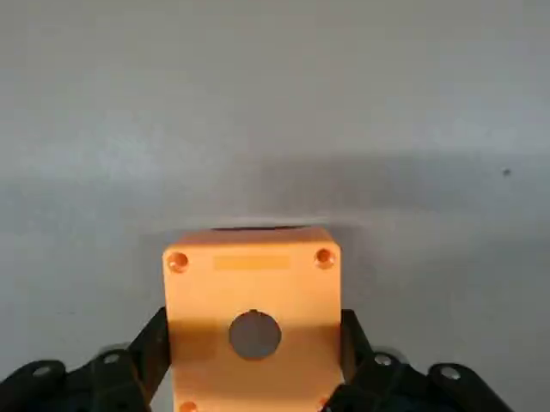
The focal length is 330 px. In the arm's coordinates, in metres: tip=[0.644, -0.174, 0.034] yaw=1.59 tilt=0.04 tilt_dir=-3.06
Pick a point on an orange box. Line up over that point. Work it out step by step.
Orange box: at (254, 292)
Where the gripper would land: (258, 318)
Offset right in the picture ≈ 0.000 m
Offset up in the picture ≈ 0.021 m
Picture right, in the arm's axes = (cos(yaw), sin(yaw)) = (cos(1.59), sin(1.59)) = (-0.019, 1.000)
Picture up, in the arm's axes = (-sin(yaw), cos(yaw)) = (-1.000, -0.019)
Move = offset right · picture right + offset up · picture up = 0.000 · (-0.019, 1.000) + 0.021 · (-1.000, -0.019) = (-0.021, 0.000) m
Target = tip + move = (0.644, -0.174) + (-0.021, 0.000) = (0.623, -0.174) m
Length of the move = √((-0.021)² + 0.000²) = 0.021 m
Already lined up (within 0.02 m)? 0.021 ≥ 0.02, so no
